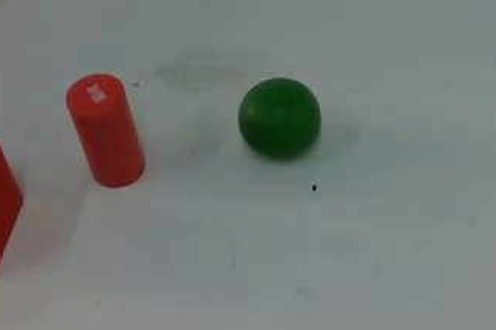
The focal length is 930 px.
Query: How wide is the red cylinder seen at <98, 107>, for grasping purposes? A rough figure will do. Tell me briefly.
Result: To grasp the red cylinder seen at <98, 107>, the gripper must open about 0.03 meters.
